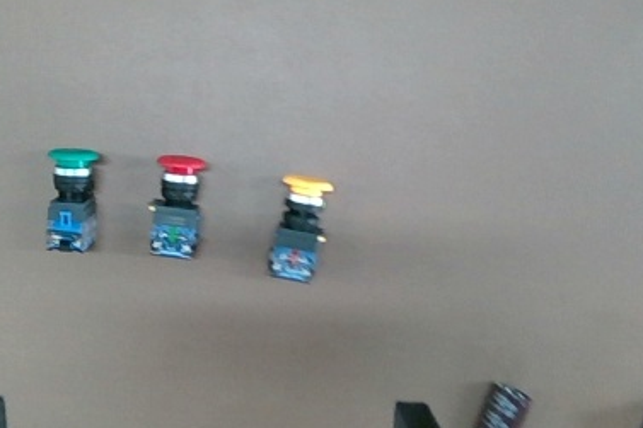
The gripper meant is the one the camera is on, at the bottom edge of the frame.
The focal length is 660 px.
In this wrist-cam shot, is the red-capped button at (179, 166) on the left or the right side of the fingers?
Left, judging by the image.

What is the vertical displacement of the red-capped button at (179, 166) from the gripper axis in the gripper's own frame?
Shift 1.1 inches up to line up.

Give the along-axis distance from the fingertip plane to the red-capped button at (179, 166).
13.8 inches along the approach axis.

